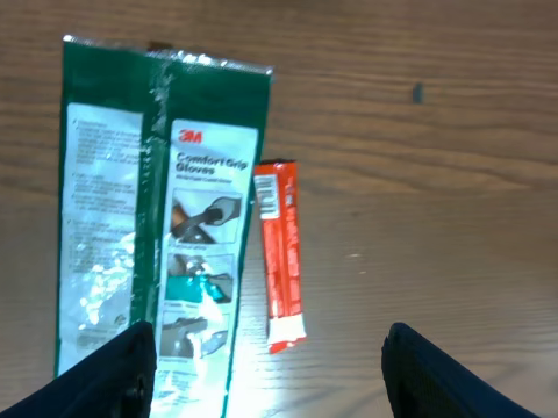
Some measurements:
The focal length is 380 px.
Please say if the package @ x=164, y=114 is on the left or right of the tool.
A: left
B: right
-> A
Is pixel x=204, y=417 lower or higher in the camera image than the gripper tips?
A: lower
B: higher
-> A
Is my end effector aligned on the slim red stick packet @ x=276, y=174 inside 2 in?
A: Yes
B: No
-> A
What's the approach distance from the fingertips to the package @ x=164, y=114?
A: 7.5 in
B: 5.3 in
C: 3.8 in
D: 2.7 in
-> A
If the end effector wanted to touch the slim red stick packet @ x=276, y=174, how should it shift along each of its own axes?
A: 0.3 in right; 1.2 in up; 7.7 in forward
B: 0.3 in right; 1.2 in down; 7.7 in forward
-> B
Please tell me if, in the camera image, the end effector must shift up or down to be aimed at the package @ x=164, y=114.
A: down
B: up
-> B
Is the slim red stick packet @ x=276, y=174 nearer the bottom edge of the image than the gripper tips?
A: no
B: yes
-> A
